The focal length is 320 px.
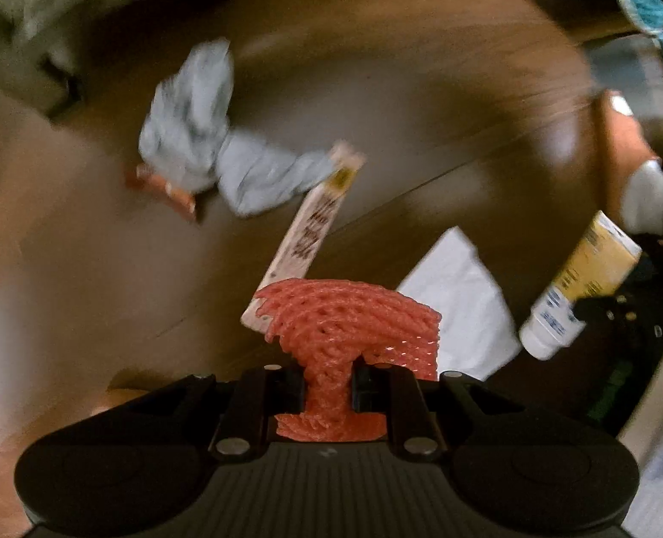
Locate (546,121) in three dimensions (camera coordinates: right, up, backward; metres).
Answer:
(0.247, 0.170, -0.278)

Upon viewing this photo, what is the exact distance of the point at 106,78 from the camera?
6.75 inches

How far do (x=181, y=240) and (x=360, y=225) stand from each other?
0.437ft

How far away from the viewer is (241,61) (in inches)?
7.83

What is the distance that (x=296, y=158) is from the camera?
0.706 ft

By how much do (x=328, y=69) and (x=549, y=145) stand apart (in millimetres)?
259

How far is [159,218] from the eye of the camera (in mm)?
203

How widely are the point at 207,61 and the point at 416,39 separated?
0.190m

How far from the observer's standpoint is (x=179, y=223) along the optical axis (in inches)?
8.17

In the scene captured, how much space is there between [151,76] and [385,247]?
23.1 centimetres

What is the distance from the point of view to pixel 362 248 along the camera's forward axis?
244mm

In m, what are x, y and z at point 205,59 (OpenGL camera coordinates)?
(-0.075, 0.126, -0.151)

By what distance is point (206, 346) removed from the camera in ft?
0.737

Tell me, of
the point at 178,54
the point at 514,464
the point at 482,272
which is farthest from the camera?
the point at 482,272

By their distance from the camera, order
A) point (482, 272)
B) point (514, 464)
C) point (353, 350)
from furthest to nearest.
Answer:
1. point (482, 272)
2. point (353, 350)
3. point (514, 464)

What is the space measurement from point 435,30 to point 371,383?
12.19 inches

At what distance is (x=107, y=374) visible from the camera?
206 millimetres

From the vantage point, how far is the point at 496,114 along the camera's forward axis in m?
0.259

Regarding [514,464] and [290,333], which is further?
[290,333]

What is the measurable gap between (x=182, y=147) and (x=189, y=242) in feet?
0.241

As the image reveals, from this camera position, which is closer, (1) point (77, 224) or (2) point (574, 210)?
(1) point (77, 224)

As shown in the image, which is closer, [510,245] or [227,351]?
[227,351]

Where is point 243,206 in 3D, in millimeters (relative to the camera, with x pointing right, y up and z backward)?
(-57, 40, -199)
